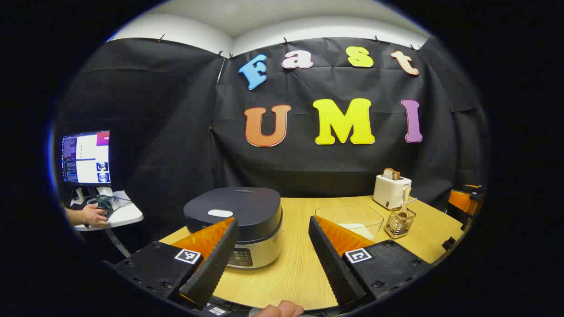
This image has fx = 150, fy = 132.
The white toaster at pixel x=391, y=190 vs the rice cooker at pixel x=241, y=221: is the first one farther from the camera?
yes
